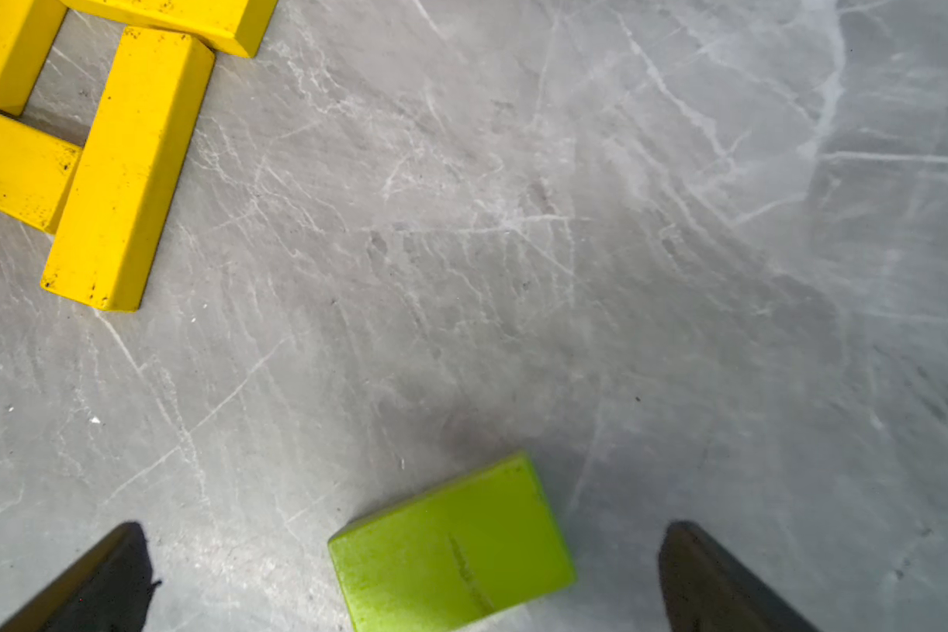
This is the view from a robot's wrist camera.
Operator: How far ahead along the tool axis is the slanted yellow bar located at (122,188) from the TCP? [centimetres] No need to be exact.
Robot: 10 centimetres
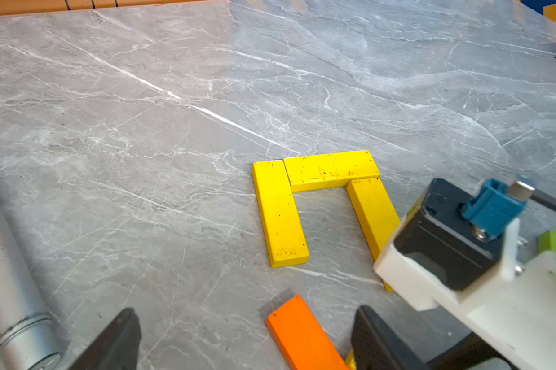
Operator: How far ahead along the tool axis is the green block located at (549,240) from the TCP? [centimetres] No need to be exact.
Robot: 14 centimetres
